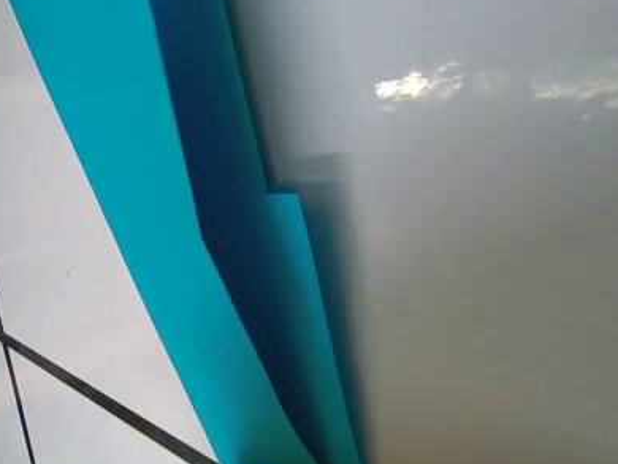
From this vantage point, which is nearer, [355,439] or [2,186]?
[355,439]

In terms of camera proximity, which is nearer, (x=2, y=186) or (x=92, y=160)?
(x=92, y=160)

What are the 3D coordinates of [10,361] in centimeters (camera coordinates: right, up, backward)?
(-8.0, -3.5, -15.8)

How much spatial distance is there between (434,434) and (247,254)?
0.097 ft

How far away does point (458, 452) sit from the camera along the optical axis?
6.5cm

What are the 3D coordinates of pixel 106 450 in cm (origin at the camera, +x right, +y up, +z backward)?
(-4.4, -4.7, -12.8)

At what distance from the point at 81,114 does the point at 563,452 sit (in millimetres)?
73

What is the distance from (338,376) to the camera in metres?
0.074

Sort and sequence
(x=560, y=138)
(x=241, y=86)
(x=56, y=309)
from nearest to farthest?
(x=560, y=138) < (x=241, y=86) < (x=56, y=309)

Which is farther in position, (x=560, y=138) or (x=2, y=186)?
(x=2, y=186)

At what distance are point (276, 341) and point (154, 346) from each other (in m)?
0.034

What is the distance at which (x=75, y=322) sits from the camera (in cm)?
12.3

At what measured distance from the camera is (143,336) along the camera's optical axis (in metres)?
0.105

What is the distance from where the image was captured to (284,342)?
0.078 m

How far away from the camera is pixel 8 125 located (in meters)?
0.121

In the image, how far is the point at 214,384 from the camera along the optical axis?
88 mm

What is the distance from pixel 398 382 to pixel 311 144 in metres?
0.027

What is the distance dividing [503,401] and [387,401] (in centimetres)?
1.4

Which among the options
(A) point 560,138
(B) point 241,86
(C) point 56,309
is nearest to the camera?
(A) point 560,138

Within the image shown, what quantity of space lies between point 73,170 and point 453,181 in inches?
2.86

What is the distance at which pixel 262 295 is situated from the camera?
7.7cm

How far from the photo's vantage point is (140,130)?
0.256ft

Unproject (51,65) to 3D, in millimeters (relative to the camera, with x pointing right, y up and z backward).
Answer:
(-38, 24, -90)
